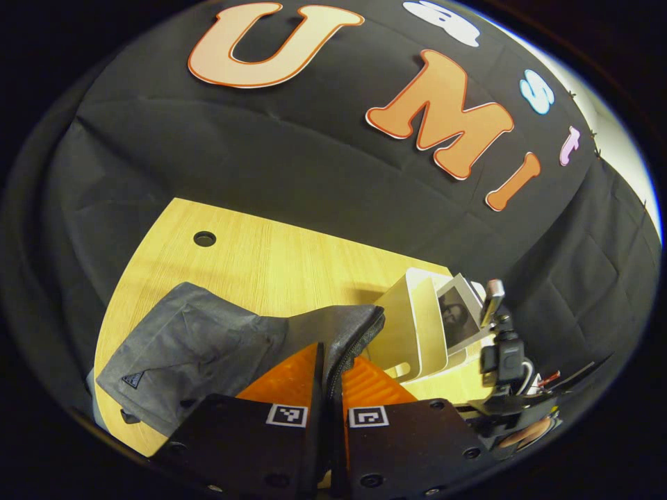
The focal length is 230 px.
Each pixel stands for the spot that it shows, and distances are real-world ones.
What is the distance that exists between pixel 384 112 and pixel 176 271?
24.13 inches

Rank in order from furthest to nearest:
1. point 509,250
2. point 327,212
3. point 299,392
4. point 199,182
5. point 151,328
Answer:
point 509,250
point 327,212
point 199,182
point 151,328
point 299,392

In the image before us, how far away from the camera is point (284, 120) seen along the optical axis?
1.348 ft

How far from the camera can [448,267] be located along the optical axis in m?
1.02

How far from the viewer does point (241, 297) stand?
1.418ft

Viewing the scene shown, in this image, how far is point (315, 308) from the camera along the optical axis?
19.66 inches

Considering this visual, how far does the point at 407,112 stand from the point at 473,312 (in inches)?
20.48

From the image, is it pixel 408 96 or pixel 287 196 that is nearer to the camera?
pixel 408 96

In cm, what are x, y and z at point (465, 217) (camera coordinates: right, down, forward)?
(50.1, -14.4, 72.9)

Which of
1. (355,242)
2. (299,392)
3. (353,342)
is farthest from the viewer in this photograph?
(355,242)

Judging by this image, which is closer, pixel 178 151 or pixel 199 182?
pixel 178 151

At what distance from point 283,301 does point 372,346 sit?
0.24 m

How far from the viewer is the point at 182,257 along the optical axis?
0.43 meters

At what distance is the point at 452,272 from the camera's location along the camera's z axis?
1.06m

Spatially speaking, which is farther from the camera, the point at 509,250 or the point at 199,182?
the point at 509,250

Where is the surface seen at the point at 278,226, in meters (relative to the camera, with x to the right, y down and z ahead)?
(-0.167, -0.081, 0.663)

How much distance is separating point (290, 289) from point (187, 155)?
0.47 meters

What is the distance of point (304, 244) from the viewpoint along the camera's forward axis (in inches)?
25.80

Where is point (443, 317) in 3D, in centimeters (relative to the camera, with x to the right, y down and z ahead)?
(25.1, 17.2, 43.9)

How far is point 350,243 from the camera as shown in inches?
30.18

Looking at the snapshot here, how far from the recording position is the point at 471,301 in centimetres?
38.6

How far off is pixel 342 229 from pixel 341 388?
2.165ft

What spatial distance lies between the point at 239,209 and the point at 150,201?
0.31 meters
